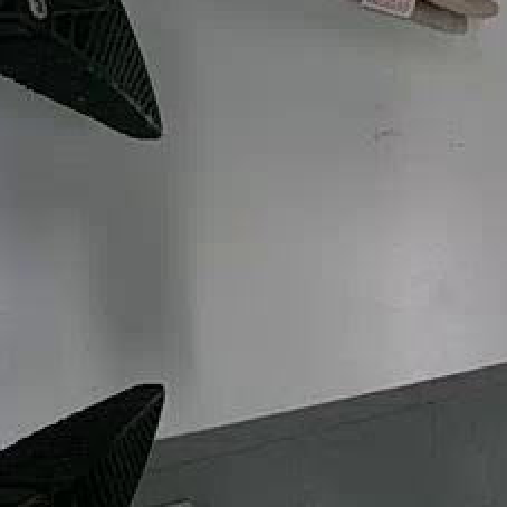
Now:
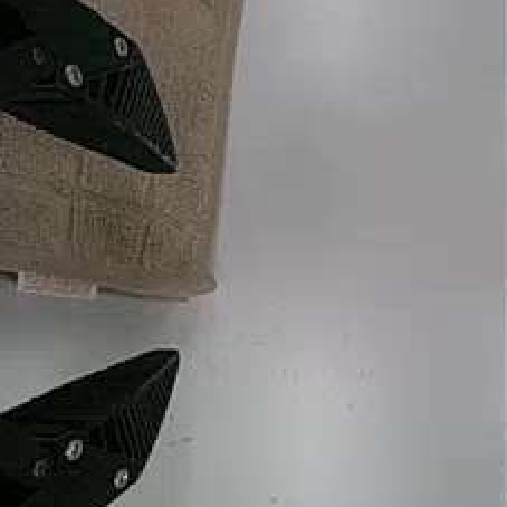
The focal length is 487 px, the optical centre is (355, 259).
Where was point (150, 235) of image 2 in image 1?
out of view
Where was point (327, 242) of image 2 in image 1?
out of view
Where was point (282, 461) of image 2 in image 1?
out of view
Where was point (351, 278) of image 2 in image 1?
out of view
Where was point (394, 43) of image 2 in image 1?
out of view
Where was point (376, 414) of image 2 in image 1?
out of view
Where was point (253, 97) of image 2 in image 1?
out of view
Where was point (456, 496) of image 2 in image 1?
out of view
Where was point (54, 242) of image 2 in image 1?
out of view
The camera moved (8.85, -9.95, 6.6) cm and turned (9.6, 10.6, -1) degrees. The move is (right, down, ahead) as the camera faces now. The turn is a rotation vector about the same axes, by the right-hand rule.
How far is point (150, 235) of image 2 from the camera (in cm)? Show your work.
Match in image 1: out of view, so can't triangulate
Depth ≈ 21.7 cm
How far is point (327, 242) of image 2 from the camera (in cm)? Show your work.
Match in image 1: out of view, so can't triangulate
Depth ≈ 28.5 cm
